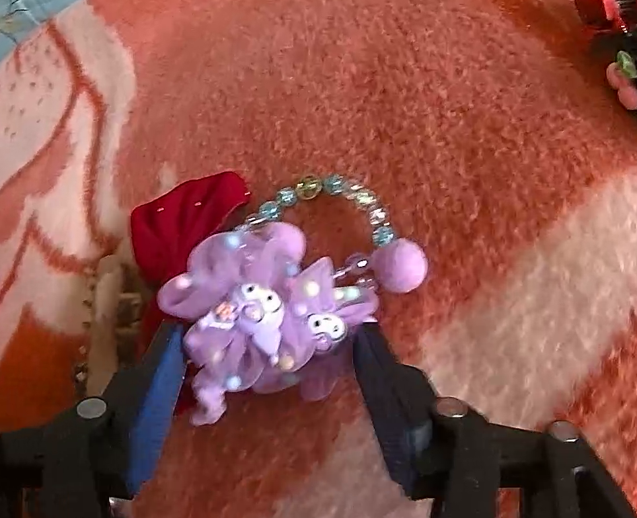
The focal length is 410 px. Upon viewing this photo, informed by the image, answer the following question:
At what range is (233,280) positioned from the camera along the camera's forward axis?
0.116 metres

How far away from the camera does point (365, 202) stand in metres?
0.156

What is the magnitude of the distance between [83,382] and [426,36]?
254 mm

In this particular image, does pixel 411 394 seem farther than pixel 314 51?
No

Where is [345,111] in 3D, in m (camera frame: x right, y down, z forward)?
(0.013, -0.066, 0.177)

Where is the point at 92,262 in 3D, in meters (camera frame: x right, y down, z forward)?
(-0.151, 0.004, 0.244)

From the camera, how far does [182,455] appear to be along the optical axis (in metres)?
0.147

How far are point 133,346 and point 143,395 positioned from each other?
0.085 m

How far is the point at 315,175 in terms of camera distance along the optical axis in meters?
0.174

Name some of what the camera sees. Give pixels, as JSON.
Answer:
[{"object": "beaded bracelet", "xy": [337, 187]}]

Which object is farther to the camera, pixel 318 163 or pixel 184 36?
pixel 184 36

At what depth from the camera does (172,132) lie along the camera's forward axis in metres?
0.237

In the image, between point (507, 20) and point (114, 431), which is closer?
point (114, 431)

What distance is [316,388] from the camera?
12.8 centimetres

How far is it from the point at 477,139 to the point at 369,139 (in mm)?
47

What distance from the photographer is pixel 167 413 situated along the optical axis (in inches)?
3.59

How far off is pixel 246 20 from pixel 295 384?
231 mm

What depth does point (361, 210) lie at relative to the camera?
0.157m
